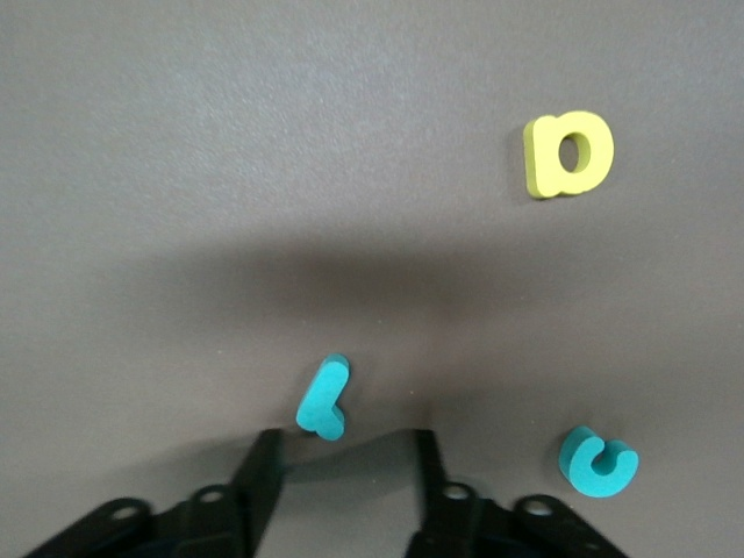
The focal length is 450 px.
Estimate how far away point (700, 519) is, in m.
0.17
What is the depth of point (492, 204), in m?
0.14
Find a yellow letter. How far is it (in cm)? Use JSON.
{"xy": [549, 180], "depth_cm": 13.8}
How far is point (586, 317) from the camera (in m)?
0.15
